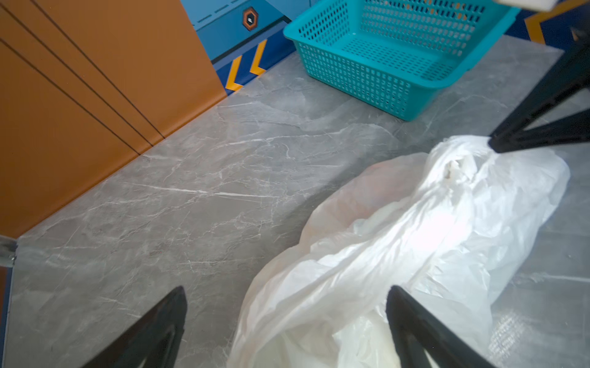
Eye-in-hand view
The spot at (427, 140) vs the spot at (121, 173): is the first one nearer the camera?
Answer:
yes
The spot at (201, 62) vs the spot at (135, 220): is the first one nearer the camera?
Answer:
no
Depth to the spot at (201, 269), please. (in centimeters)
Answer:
approximately 34.0 cm
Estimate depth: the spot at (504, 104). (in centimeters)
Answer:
approximately 38.0 cm
